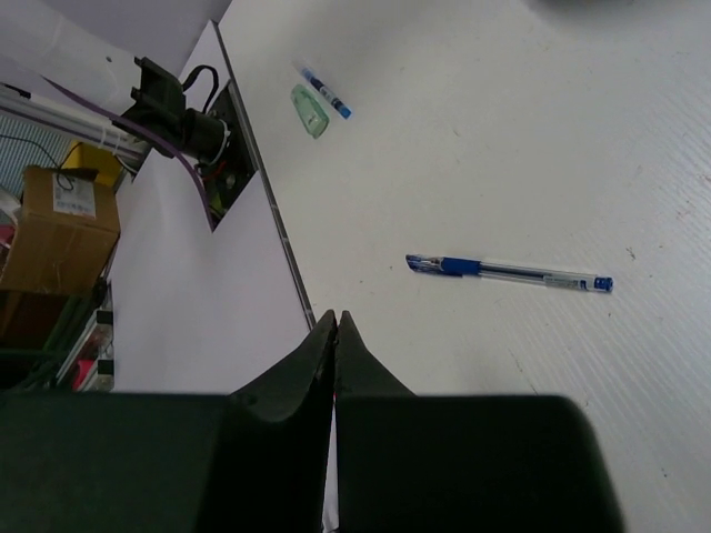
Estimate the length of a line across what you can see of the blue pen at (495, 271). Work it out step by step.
Real span ≈ 14.7 cm
Edges: (407, 262), (612, 284)
Apparent span = √((612 − 407)² + (284 − 262)²) = 206 px
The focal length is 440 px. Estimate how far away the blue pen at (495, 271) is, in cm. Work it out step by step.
Depth = focal length × real span ÷ apparent span = 440 × 14.7 ÷ 206 = 31.4 cm
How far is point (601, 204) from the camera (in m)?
0.26
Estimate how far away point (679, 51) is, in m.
0.25
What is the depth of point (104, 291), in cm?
90.0
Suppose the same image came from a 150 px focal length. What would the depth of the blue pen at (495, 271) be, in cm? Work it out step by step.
Depth = focal length × real span ÷ apparent span = 150 × 14.7 ÷ 206 = 10.7 cm
